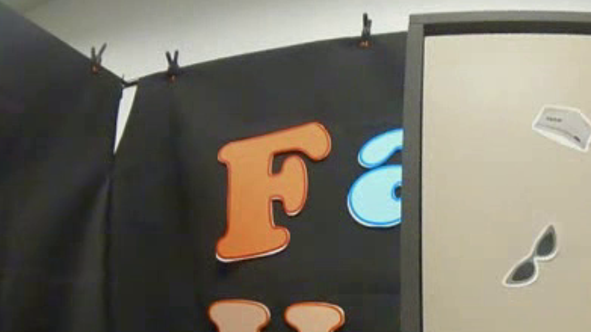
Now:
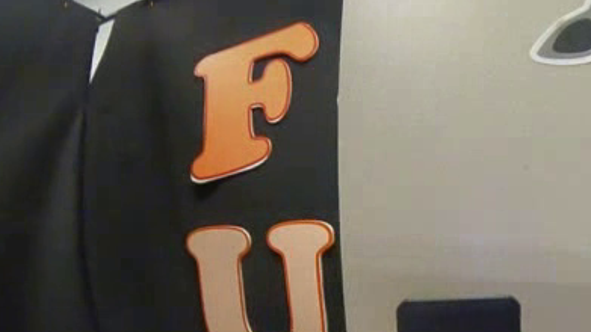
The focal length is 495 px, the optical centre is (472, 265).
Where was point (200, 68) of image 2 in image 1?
[223, 154]
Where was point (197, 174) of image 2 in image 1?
[221, 253]
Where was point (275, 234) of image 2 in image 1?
[292, 312]
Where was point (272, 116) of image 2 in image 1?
[291, 209]
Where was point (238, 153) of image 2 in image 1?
[259, 239]
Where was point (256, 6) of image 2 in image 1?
[275, 99]
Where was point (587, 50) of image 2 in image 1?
[534, 276]
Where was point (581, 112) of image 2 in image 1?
[529, 308]
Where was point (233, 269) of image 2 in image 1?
out of view
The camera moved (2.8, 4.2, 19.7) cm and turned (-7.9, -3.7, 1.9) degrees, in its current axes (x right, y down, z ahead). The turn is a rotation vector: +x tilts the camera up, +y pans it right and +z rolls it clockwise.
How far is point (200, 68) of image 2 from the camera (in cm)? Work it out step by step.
In image 1: (223, 154)
Lens distortion: too large to triangulate
Depth by eye ≈ 84.4 cm
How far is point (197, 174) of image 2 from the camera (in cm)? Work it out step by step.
In image 1: (221, 253)
Lens distortion: too large to triangulate
Depth by eye ≈ 84.1 cm
